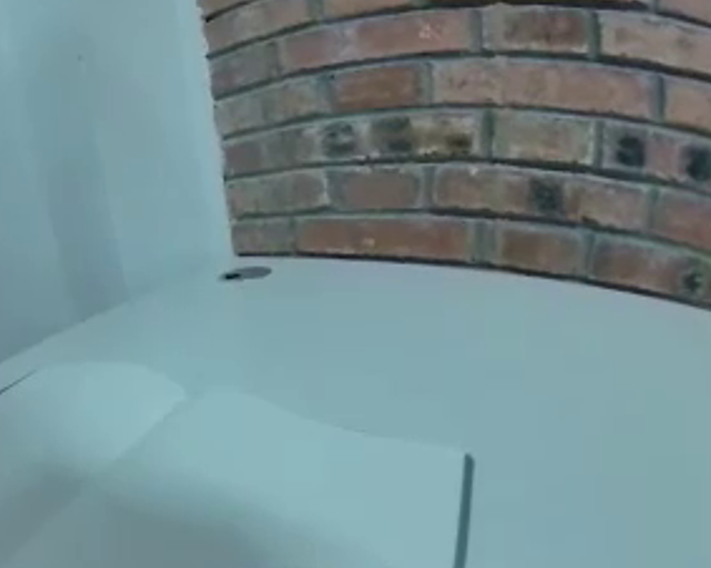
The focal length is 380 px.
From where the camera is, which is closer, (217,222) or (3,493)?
(3,493)

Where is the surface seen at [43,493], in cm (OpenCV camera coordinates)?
(-14.4, 9.3, 12.0)

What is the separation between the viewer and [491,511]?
13.6 cm

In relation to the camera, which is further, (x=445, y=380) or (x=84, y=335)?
(x=84, y=335)

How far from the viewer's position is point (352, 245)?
1.742 feet

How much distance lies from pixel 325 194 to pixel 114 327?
12.59 inches

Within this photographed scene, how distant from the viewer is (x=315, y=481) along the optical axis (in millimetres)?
147

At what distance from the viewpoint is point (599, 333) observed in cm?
31.6

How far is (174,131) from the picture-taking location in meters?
0.487

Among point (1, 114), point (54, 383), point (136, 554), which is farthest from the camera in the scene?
point (1, 114)

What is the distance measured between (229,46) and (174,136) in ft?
0.502

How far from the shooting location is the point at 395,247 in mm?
512

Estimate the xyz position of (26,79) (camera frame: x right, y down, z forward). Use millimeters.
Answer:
(-399, -307, 381)

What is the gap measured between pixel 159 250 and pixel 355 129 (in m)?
0.295

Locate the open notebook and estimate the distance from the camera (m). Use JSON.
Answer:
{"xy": [197, 483], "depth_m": 0.139}

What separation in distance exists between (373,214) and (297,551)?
0.441 m

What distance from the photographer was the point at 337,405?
204mm

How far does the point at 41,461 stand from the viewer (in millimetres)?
141
